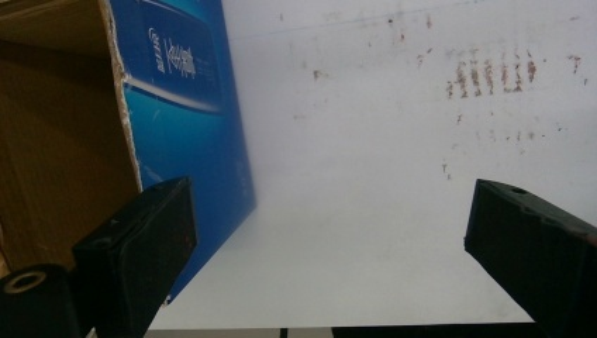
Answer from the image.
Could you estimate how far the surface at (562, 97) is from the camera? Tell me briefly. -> That's 25.6 cm.
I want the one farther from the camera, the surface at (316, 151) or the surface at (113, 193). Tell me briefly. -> That would be the surface at (316, 151).
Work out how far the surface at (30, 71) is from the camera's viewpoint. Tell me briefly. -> 18.6 cm or so.
